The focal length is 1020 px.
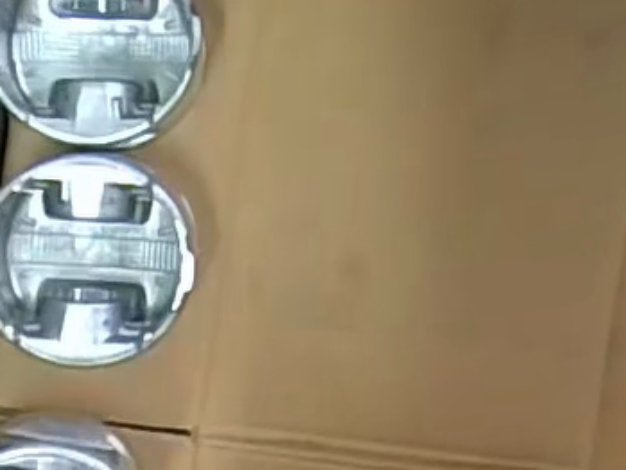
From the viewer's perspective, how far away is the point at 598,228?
0.598 meters

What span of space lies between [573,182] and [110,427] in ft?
0.986

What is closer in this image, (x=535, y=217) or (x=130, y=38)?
(x=130, y=38)

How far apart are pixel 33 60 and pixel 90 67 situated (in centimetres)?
2.9

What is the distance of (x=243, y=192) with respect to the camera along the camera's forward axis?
1.887ft

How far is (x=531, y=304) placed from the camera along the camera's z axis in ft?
1.957

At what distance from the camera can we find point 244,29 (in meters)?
0.565

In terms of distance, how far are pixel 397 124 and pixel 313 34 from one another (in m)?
0.072

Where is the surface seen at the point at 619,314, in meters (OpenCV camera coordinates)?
(0.181, 0.047, 0.602)

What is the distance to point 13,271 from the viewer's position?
527 mm

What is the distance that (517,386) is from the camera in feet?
1.955

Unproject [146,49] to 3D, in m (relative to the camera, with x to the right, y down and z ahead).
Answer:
(-0.086, -0.096, 0.525)

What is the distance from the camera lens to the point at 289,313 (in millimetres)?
586

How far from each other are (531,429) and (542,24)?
23.7 cm

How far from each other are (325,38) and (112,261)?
0.569ft

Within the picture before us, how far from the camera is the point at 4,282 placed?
0.522m

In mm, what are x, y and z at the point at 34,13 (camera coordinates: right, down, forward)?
(-141, -113, 516)

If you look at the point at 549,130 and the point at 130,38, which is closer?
the point at 130,38

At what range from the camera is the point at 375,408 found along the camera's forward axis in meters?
0.599

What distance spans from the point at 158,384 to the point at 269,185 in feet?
0.418

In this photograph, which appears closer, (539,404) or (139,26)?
(139,26)
